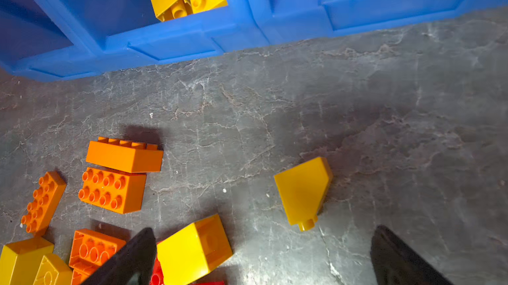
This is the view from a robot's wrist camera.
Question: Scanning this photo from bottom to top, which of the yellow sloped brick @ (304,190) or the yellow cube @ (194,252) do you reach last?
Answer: The yellow sloped brick

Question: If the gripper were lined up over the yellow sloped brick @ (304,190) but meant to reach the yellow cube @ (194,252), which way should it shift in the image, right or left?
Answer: Left

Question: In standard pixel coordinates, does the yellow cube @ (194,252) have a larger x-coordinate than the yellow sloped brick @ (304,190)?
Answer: No

